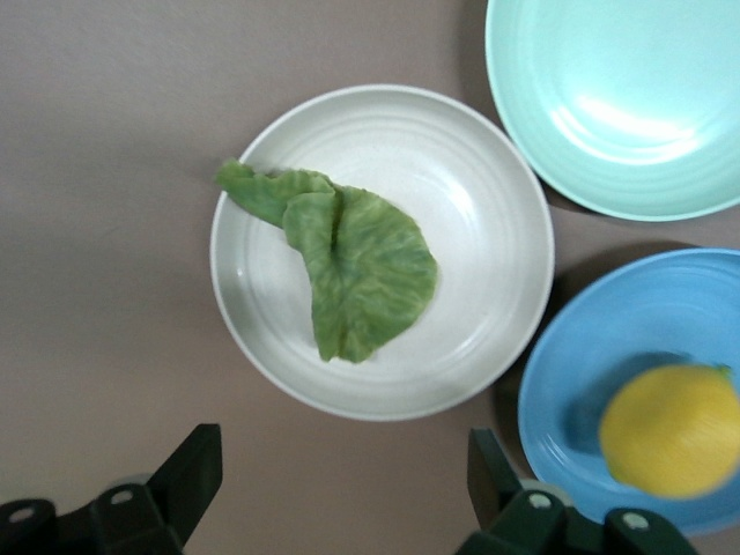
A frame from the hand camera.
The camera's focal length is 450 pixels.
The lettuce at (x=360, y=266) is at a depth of 10.7 in.
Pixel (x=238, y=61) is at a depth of 10.2 in.
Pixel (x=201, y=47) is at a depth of 10.1 in.
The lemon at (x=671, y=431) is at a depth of 9.5 in.
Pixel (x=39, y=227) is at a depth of 11.3 in.
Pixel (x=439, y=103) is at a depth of 9.3 in.
